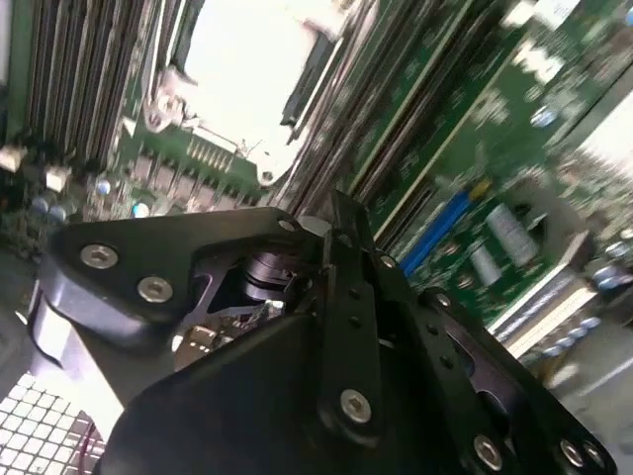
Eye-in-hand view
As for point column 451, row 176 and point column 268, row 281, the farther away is point column 451, row 176.
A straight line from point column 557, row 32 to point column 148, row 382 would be 180 mm long.
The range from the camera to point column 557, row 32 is 149 mm.
